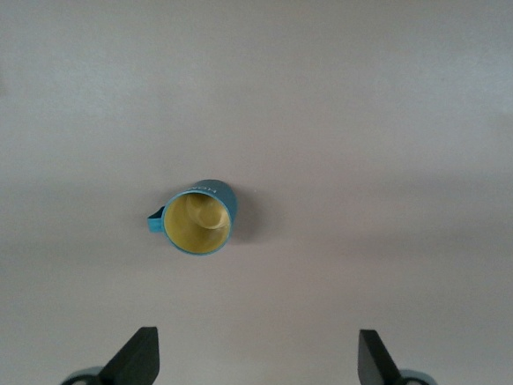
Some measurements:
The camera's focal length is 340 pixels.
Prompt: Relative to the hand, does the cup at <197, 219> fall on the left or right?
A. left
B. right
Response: A

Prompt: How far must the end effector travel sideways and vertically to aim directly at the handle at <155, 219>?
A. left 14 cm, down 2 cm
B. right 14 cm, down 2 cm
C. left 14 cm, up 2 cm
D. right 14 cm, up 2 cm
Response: C

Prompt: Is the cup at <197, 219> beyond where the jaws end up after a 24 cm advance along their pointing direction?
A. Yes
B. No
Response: A

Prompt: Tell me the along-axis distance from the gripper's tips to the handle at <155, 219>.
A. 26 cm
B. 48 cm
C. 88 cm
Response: A

